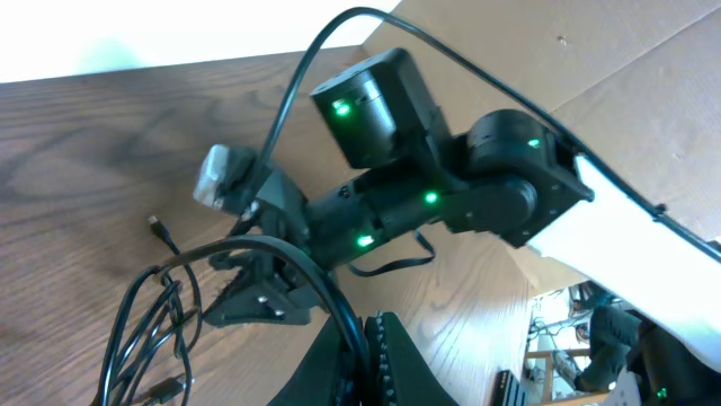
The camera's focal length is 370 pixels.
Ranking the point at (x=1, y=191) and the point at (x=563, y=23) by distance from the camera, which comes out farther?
the point at (x=563, y=23)
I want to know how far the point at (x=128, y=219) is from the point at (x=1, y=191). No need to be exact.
10 cm
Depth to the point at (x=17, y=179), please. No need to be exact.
33 cm
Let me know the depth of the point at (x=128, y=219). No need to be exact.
38 cm
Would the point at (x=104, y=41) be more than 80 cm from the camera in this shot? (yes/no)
no
